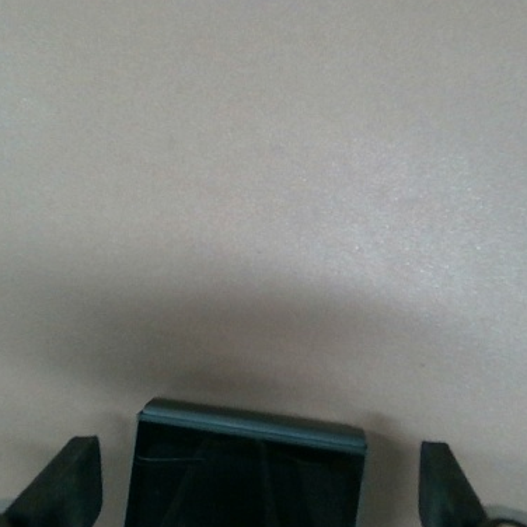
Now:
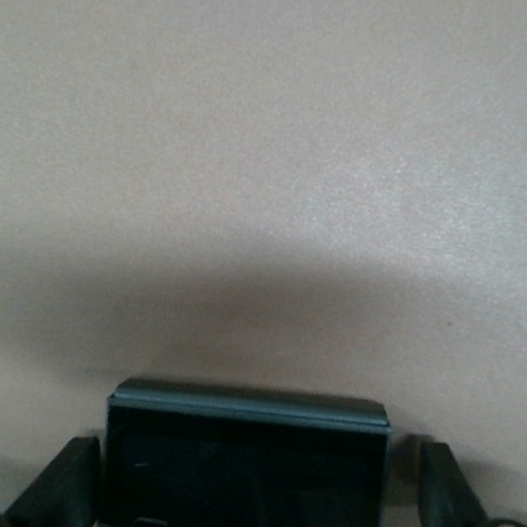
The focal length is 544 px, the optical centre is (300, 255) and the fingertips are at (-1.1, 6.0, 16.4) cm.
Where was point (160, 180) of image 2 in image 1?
[163, 205]
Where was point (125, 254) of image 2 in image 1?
[131, 275]
